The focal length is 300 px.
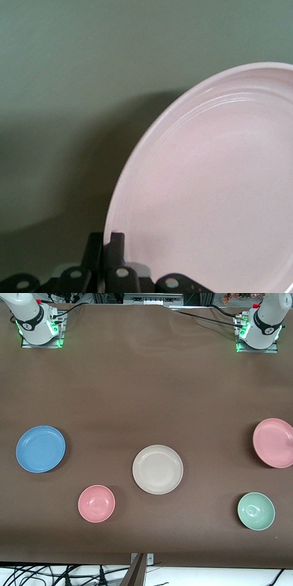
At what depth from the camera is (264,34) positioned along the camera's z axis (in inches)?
11.09

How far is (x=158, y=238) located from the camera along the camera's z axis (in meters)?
0.166

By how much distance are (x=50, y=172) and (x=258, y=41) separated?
219mm

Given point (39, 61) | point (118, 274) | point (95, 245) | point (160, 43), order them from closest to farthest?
1. point (118, 274)
2. point (95, 245)
3. point (39, 61)
4. point (160, 43)

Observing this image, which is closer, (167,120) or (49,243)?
(167,120)

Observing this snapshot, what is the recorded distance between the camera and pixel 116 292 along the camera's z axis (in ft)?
0.338

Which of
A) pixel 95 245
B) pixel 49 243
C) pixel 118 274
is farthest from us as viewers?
pixel 49 243

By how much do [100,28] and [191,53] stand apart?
0.079 meters

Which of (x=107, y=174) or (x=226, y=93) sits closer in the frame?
(x=226, y=93)

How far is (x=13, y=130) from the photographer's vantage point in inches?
6.96

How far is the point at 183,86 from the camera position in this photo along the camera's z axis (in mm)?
241

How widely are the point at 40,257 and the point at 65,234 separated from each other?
0.85 inches

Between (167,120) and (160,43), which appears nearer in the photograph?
(167,120)

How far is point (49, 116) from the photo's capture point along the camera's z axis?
187 millimetres

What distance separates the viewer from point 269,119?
17.4 centimetres

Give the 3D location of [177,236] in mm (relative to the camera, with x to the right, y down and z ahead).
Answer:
(17, 51, 172)

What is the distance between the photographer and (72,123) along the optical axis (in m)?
0.196

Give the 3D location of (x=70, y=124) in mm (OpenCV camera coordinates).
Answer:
(-50, -14, 196)

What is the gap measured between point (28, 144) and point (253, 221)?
0.148 m

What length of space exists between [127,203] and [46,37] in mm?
113

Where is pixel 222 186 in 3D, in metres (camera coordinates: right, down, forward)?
(0.043, 0.023, 0.177)

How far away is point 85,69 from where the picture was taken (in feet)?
0.641

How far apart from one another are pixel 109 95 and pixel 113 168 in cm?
5.2
